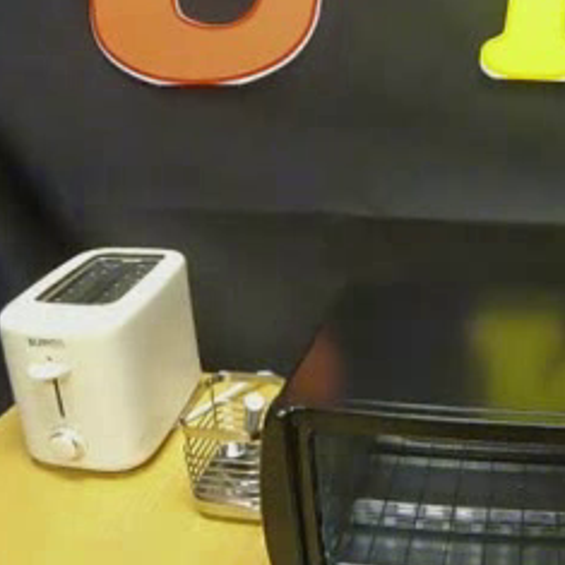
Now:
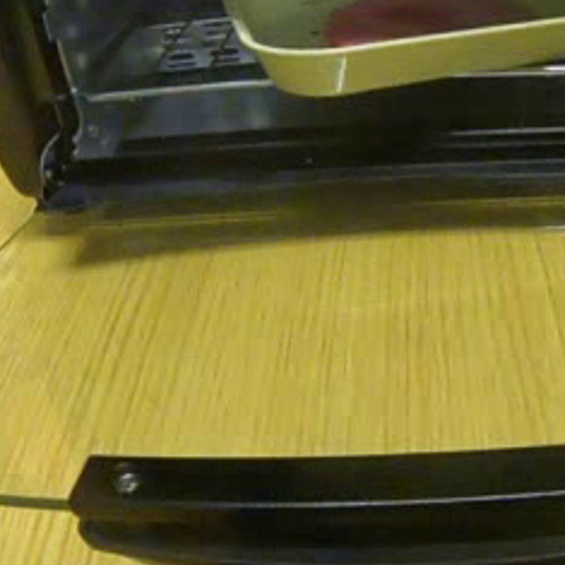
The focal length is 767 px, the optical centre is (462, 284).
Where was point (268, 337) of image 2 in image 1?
out of view
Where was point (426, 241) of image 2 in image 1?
out of view
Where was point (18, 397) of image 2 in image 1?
out of view
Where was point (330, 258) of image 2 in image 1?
out of view
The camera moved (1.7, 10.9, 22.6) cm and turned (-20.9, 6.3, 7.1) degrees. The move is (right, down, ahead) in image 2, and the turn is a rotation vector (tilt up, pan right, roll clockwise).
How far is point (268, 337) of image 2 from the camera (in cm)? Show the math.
Match in image 1: out of view, so can't triangulate
Depth: about 21.5 cm
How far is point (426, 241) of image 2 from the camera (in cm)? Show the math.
Match in image 1: out of view, so can't triangulate
Depth: about 25.0 cm
